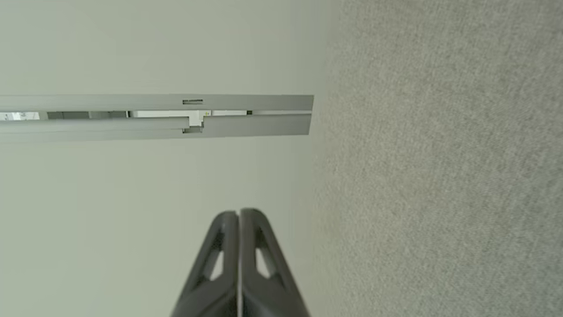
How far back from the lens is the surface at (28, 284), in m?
0.828 metres

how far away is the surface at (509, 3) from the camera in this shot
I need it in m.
0.184 metres

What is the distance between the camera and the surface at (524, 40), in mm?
177 millimetres

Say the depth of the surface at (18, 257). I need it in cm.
79.4 centimetres

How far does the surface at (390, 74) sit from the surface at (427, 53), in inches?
1.5 inches

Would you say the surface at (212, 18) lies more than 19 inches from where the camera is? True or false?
True

